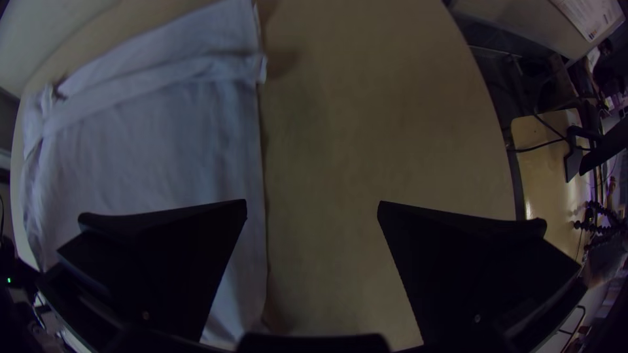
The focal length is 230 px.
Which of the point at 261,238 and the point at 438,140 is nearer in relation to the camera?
the point at 261,238

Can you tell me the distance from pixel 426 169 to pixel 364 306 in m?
0.153

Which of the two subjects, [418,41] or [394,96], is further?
[418,41]

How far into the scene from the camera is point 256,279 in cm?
17.8

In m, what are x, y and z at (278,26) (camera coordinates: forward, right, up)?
(0.238, -0.041, 0.147)

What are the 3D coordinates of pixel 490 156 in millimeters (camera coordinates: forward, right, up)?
(219, 224, -10)

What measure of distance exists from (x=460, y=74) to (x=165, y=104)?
1.199ft

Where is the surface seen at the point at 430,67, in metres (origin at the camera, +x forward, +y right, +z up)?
(0.238, 0.145, 0.101)

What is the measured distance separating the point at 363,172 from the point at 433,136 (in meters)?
0.091

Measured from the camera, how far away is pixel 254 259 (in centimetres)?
18.3

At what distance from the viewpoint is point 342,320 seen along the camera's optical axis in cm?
17.4

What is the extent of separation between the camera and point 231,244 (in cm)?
9.2

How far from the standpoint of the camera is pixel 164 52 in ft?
0.729

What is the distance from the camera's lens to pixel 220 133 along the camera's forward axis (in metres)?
0.206

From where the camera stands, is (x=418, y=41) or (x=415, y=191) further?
(x=418, y=41)

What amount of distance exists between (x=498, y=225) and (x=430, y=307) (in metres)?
0.040

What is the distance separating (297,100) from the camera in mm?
219

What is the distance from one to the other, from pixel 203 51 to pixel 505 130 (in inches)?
72.09

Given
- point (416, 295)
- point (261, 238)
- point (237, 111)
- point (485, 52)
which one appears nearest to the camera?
point (416, 295)

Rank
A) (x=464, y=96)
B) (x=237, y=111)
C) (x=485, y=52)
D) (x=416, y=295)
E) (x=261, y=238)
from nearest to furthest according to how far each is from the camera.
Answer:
1. (x=416, y=295)
2. (x=261, y=238)
3. (x=237, y=111)
4. (x=464, y=96)
5. (x=485, y=52)

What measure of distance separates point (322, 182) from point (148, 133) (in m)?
0.197

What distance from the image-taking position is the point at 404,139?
21.6 centimetres

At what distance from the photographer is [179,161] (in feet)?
0.649
